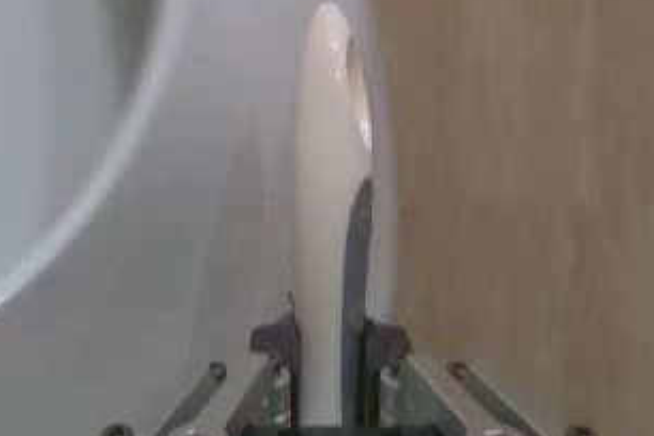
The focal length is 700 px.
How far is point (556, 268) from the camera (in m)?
0.504
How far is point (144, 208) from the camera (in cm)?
18.2
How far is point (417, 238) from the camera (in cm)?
58.5
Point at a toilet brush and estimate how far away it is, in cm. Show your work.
Pixel: (330, 216)
Endpoints: (295, 214), (370, 215)
Size in the image = √((370 - 295)² + (215 - 214)²) = 75 px
True size ≈ 2.0 cm
Depth = focal length · true size / size in the image = 700 · 2.0 / 75 = 18.7 cm
